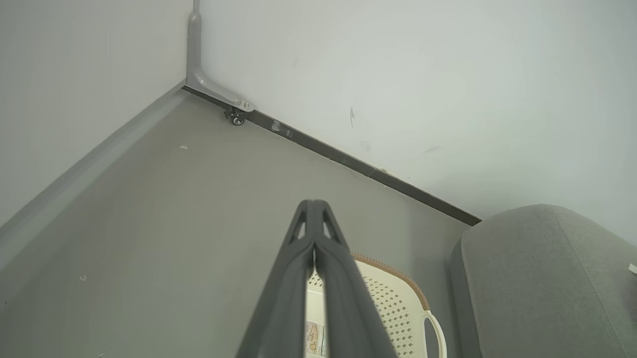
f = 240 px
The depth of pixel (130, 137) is 600 millimetres.
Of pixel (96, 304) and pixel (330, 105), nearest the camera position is pixel (96, 304).
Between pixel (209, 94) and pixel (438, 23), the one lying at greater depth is pixel (209, 94).
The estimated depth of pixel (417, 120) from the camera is 725 millimetres.
